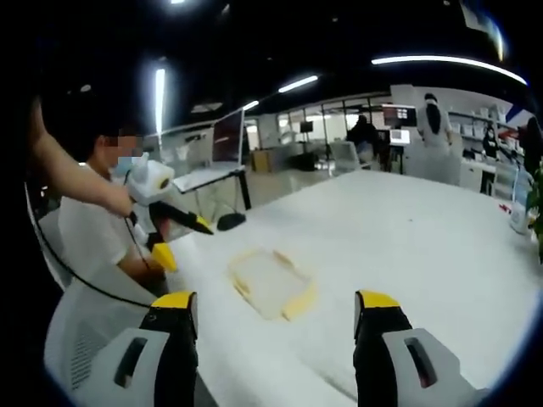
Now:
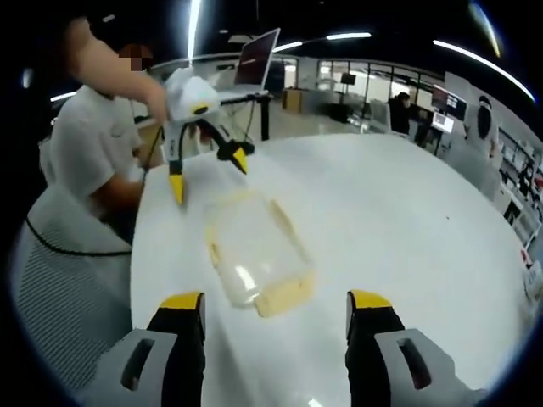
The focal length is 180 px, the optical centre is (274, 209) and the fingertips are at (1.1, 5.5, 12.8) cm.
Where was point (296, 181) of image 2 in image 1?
[286, 234]
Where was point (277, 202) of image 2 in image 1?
[277, 251]
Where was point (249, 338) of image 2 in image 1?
[282, 335]
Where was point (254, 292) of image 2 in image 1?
[277, 309]
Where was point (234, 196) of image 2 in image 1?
[243, 255]
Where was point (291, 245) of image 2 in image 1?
[294, 275]
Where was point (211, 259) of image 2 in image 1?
[242, 296]
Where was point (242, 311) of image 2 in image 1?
[272, 321]
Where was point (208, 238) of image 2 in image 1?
[234, 283]
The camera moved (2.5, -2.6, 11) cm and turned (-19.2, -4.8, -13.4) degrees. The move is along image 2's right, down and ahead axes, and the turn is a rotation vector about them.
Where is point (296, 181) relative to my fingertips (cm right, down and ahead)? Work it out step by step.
Same point in image 1: (286, 234)
Lens distortion: small
Without the rotation = (286, 234) rotated by (19.2, 4.8, 13.4) degrees = (302, 178)
Parallax in x = 302 - 296 = 6 px, too small to triangulate
Depth ~ 34.9 cm
Right of the camera = (x - centre x) * depth / focal length = (296 - 274) * 34.9 / 180 = 4.3 cm
Down from the camera = (y - centre y) * depth / focal length = (181 - 209) * 34.9 / 180 = -5.4 cm
Offset = (right, down, depth) - fingertips = (4.3, -5.4, 34.9) - (1.1, 5.5, 12.8) = (3.2, -10.9, 22.1) cm
Between the fingers? no
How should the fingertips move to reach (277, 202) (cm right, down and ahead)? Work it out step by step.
Same point in image 1: (277, 251)
Lens distortion: too large to triangulate
Depth ~ 29.5 cm
Right of the camera = (x - centre x) * depth / focal length = (277 - 274) * 29.5 / 180 = 0.5 cm
Down from the camera = (y - centre y) * depth / focal length = (202 - 209) * 29.5 / 180 = -1.1 cm
Offset = (right, down, depth) - fingertips = (0.5, -1.1, 29.5) - (1.1, 5.5, 12.8) = (-0.6, -6.6, 16.7) cm
Between the fingers? no
